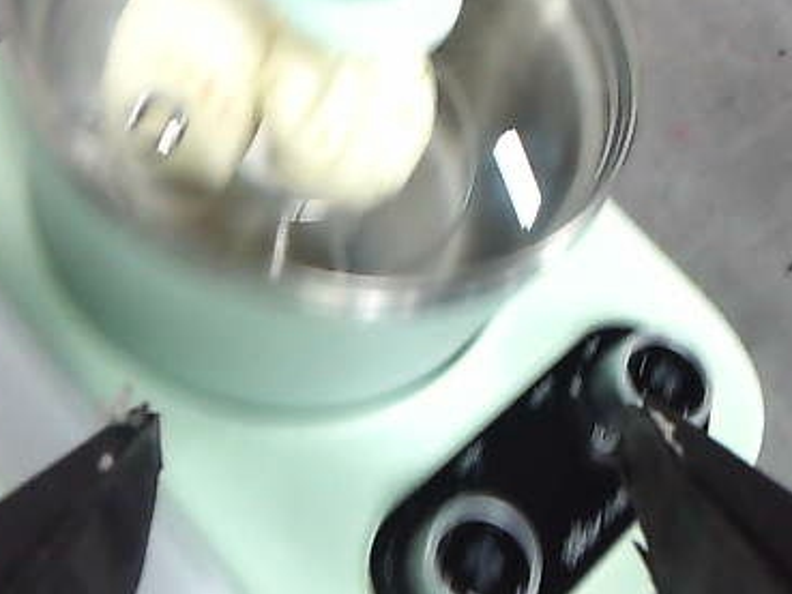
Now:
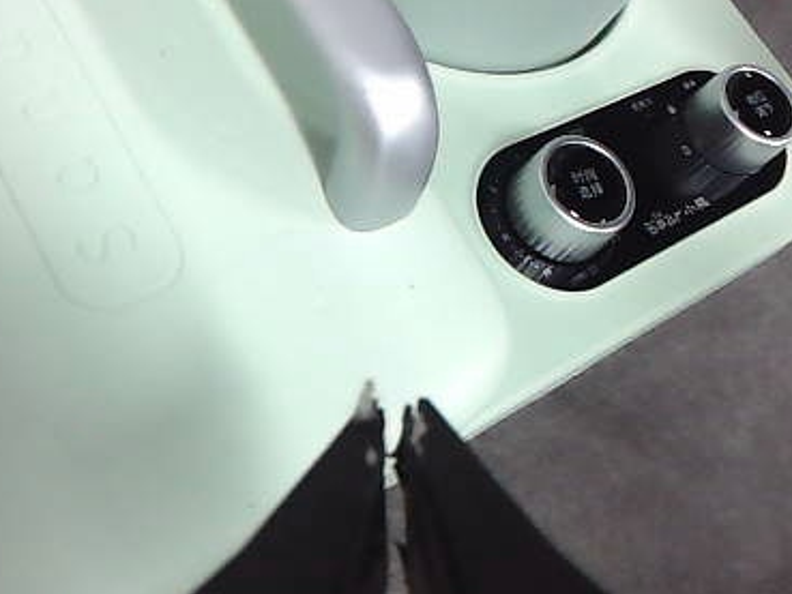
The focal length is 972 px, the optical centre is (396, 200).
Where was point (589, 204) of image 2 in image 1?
[489, 585]
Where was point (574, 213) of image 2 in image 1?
out of view
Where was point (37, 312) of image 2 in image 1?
out of view
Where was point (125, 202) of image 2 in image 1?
out of view
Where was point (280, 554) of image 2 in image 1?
on the gripper
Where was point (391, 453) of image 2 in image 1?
on the gripper
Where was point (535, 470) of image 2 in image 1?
out of view
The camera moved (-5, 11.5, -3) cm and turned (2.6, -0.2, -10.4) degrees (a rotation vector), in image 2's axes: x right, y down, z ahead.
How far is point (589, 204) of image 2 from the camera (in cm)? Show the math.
In image 1: (489, 585)
Lens distortion: small
With the camera's turn undone = (489, 585) rotated by (-2.6, 0.2, 10.4) degrees = (418, 648)
Disparity in y = 648 − 204 = 444 px
Pixels from centre = 648 − 200 = 448 px
Depth = (focal length × move down − pixels from centre × move ahead) / disparity = (972 × 11.5 − 448 × (-3)) / 444 = (11178 − (-1344)) / 444 = 12522 / 444 = 28.2 cm
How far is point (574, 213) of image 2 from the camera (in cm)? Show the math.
In image 1: out of view, so can't triangulate
Estimated depth ≈ 27.6 cm
